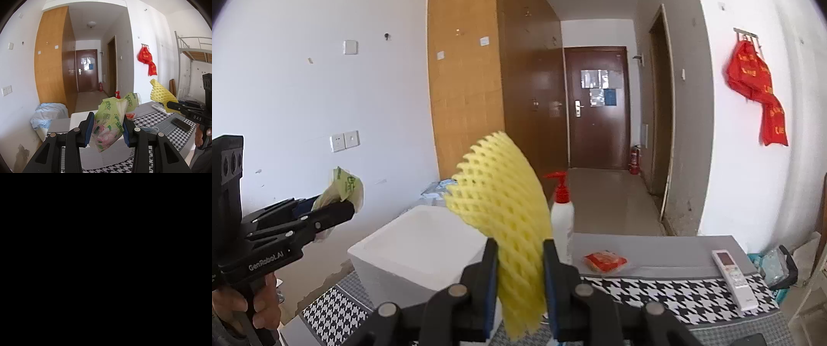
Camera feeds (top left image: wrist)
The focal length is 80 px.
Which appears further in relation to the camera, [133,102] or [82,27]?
[82,27]

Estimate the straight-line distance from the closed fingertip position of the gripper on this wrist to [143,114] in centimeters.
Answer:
51.3

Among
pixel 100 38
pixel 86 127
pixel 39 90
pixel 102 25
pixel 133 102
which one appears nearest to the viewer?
pixel 86 127

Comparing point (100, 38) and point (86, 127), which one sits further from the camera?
point (100, 38)

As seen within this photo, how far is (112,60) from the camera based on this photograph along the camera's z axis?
8.893 ft

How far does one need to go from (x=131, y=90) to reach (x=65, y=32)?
181.8 centimetres

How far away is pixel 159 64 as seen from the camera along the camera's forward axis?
157.1 centimetres

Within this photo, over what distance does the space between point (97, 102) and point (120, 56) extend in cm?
159.8

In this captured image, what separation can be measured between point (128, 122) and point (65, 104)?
4.822 feet

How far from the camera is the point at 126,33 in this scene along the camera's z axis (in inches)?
54.13

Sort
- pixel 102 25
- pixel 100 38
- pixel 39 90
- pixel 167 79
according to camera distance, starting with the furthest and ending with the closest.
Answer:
pixel 100 38 → pixel 102 25 → pixel 167 79 → pixel 39 90

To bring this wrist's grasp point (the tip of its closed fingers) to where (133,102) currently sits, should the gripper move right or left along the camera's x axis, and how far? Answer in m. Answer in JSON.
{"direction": "right", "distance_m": 0.038}

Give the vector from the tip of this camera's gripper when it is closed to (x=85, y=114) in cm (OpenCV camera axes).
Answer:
(-8.3, 4.9, 16.7)

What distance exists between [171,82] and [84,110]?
264.5 centimetres

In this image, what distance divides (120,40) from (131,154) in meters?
2.12

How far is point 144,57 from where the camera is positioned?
1.28 meters

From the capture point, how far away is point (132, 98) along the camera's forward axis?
10.9 centimetres

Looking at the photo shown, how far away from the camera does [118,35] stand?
1.73 meters

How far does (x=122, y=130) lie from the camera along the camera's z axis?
0.297 ft

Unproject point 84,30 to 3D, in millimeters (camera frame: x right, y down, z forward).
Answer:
(-803, -2210, 2205)

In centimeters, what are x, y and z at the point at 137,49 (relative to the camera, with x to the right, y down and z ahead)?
(58.3, -82.0, 132.4)

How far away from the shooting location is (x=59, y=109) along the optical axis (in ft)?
3.68

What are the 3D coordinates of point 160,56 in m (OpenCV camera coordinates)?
(1.295, -0.879, 1.516)

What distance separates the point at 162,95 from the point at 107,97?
2.95 metres

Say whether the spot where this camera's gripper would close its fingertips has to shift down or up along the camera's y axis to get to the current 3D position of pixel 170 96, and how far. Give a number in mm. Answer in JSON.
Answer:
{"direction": "up", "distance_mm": 26}

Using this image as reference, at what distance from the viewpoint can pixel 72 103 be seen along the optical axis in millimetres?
1846

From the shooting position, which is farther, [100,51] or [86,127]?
[100,51]
